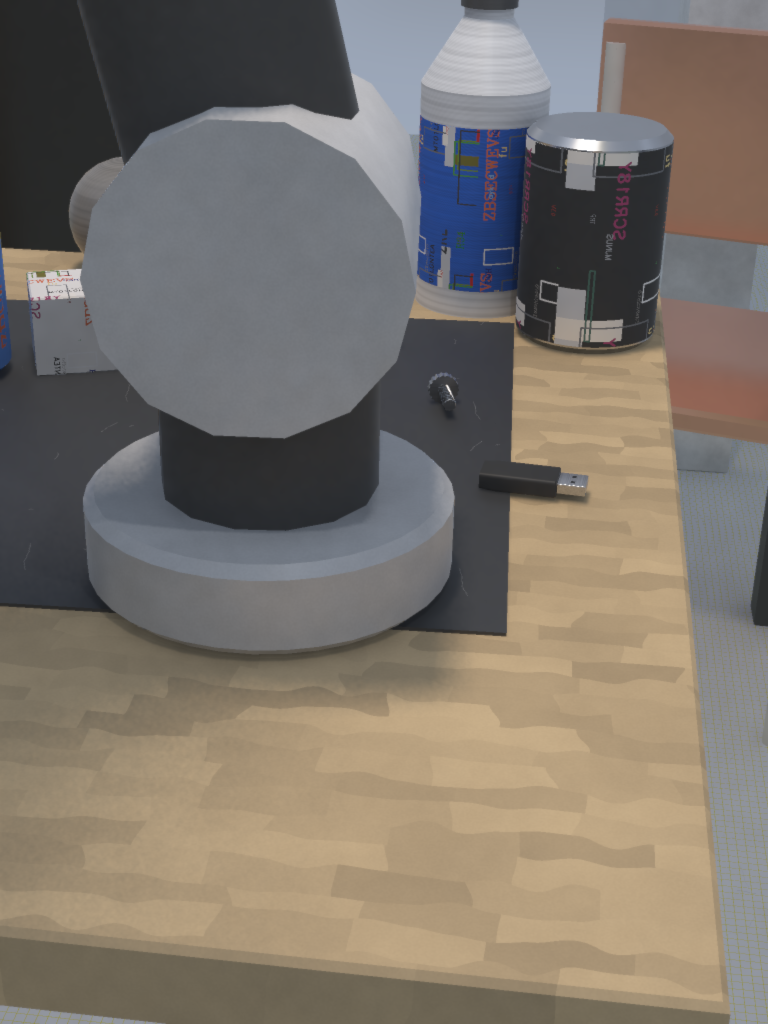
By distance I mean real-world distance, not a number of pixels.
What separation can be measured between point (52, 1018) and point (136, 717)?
1.224 metres

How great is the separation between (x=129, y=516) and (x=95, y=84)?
1.585m

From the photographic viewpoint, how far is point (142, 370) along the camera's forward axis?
49.5cm

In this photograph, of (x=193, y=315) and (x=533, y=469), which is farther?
(x=533, y=469)

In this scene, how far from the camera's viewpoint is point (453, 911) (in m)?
0.419

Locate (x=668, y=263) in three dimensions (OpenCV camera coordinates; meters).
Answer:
(0.490, -0.428, 2.671)

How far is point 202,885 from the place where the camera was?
0.427m

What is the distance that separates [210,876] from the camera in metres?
0.430

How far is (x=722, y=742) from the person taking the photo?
6.792ft

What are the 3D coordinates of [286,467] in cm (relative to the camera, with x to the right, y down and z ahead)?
(-3.3, -1.5, 52.8)

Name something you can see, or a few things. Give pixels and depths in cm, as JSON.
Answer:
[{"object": "can", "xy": [592, 230], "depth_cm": 76.9}, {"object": "bottle", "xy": [476, 162], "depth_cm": 81.0}]

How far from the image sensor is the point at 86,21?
48.7 cm

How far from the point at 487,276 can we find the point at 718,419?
111.3 cm

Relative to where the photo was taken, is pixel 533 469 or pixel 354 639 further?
pixel 533 469

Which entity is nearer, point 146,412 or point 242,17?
point 242,17

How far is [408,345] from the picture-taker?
0.804 metres

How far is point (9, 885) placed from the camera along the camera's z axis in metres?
0.425

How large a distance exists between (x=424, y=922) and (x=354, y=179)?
0.216 metres
